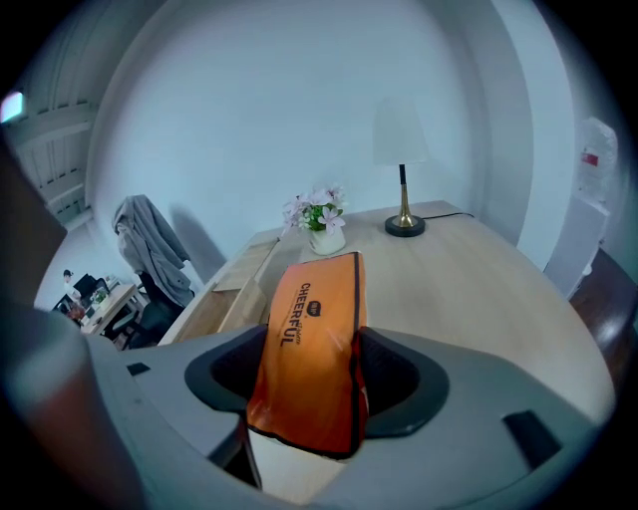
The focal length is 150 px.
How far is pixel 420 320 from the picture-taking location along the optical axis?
20.6 centimetres

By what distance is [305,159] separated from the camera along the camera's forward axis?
1.969 feet

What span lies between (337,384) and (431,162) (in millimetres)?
810

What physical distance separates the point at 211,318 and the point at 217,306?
3.1 cm

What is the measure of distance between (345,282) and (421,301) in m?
0.206

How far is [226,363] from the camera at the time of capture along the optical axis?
0.203ft

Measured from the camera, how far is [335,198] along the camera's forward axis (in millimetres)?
372

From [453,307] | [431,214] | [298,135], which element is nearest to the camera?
[453,307]

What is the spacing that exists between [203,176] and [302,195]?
76.2cm

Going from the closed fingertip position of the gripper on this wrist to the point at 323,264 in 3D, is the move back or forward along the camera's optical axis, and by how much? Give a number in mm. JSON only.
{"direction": "forward", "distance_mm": 36}

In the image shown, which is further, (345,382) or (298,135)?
(298,135)

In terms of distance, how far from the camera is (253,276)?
0.313 m

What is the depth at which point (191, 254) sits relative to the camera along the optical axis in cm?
105.0

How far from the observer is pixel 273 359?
0.320 ft

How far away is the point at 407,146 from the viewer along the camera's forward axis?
0.294 m

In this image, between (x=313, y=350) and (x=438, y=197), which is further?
(x=438, y=197)

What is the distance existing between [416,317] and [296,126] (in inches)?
30.09

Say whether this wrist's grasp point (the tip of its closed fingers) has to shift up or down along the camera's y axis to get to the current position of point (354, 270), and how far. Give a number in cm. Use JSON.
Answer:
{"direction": "up", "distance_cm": 3.8}

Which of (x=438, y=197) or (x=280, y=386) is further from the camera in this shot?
(x=438, y=197)

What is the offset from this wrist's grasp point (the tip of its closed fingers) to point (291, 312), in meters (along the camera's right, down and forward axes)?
(-0.015, -0.005, 0.010)

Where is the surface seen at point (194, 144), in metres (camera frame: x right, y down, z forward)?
(-0.696, -0.613, 0.593)

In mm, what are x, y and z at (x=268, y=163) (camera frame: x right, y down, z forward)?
(-233, -421, 628)

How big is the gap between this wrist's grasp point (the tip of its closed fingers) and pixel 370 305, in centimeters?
19.3

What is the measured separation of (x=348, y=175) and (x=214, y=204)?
0.774 metres

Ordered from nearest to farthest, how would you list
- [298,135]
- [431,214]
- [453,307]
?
[453,307] < [431,214] < [298,135]

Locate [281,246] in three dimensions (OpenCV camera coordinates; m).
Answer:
(-0.144, -0.027, 0.582)

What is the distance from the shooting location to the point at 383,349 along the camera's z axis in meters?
0.075
